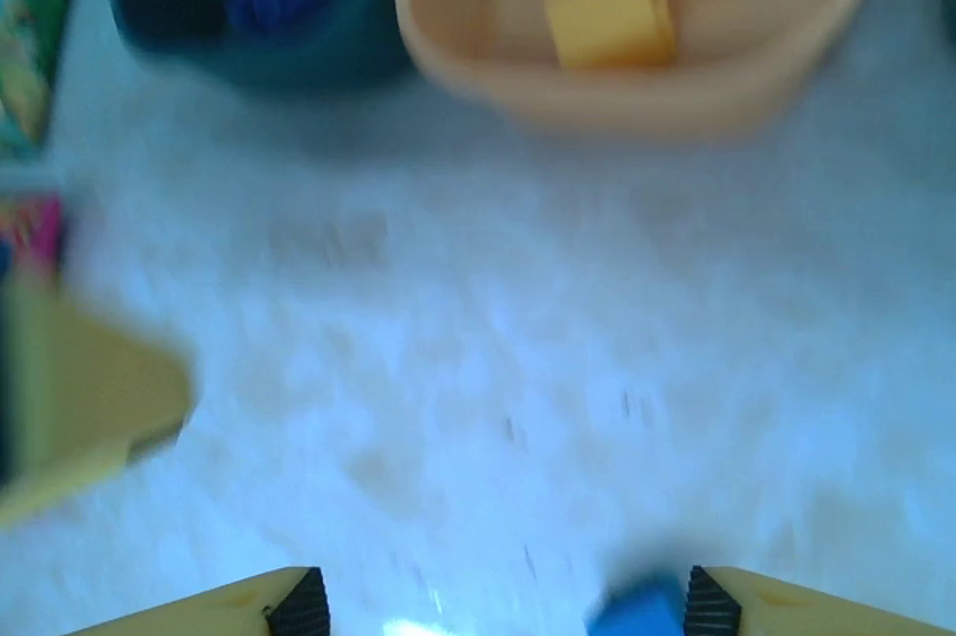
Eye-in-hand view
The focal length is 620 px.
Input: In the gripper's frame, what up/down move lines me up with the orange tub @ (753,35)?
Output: Up 8.4 cm.
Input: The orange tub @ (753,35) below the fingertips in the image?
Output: No.
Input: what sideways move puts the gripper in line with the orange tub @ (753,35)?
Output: Right 9.9 cm.
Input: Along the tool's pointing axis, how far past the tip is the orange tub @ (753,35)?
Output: 20.7 cm.
